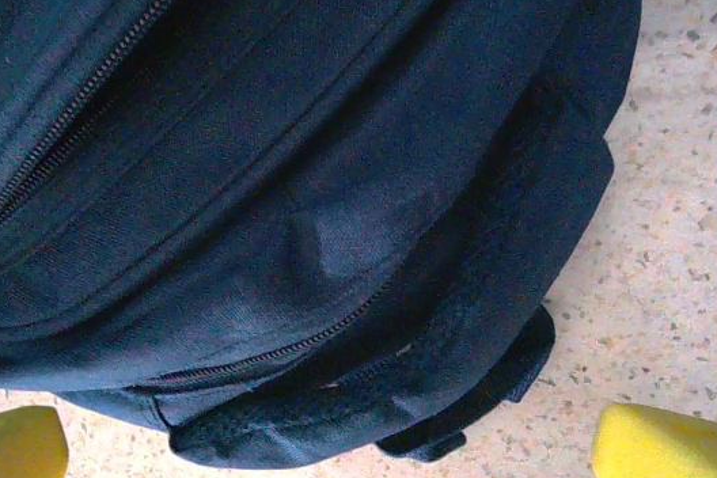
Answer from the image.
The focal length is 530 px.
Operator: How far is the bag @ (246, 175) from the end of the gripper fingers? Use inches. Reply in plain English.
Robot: About 2.4 inches straight-line.
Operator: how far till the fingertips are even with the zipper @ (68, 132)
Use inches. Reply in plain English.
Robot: Roughly 2.3 inches.
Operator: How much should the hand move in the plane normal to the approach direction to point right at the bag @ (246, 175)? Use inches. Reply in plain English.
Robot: The sideways and vertical offset from the gripper's axis to the bag @ (246, 175) is 0.7 inches to the left and 1.2 inches up.
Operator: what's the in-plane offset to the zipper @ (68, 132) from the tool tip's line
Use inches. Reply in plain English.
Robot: 2.5 inches to the left and 1.5 inches up, then it's aligned.
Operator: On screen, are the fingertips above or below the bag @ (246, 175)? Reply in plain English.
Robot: In the image, the fingertips are below the bag @ (246, 175).
